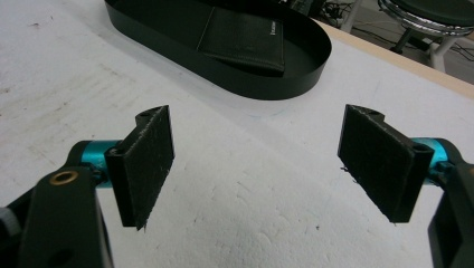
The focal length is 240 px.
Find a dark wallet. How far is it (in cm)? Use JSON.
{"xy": [240, 41], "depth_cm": 28.0}
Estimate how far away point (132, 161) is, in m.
0.07
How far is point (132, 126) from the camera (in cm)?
21.0
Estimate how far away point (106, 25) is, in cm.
30.0
